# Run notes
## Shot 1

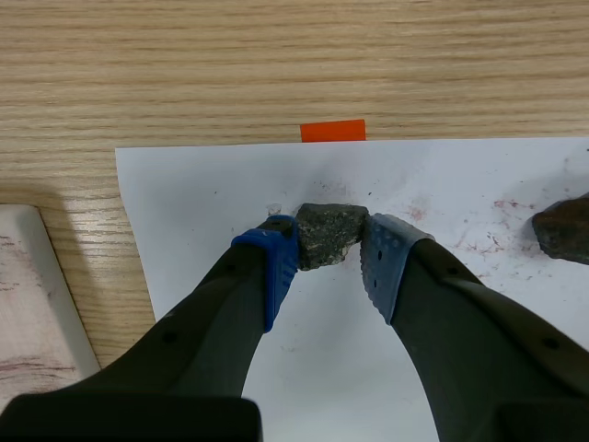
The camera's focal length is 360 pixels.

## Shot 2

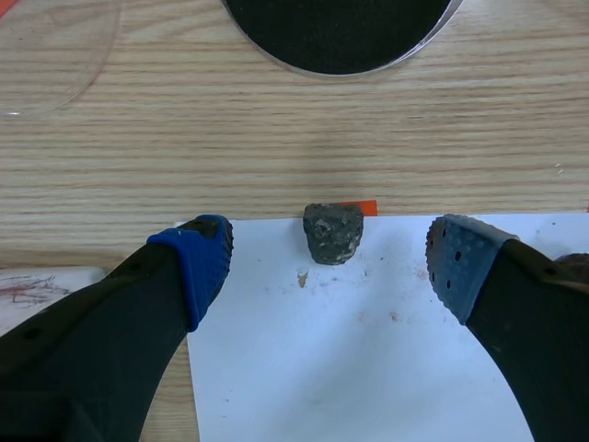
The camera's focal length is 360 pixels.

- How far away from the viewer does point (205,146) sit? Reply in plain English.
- 13.7 centimetres.
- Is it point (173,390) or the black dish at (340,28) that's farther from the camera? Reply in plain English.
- Point (173,390) is more distant.
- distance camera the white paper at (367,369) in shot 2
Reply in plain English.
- Its depth is about 15.9 centimetres.
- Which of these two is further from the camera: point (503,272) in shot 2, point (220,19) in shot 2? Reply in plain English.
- Looks like point (220,19) in shot 2.
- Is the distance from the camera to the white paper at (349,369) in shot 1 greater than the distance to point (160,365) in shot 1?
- yes
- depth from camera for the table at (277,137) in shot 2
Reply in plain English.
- Depth: 13.6 centimetres.
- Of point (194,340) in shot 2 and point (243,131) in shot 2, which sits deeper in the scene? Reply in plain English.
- Probably point (194,340) in shot 2.
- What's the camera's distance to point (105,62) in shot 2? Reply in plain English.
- Roughly 13.0 centimetres from the viewpoint.
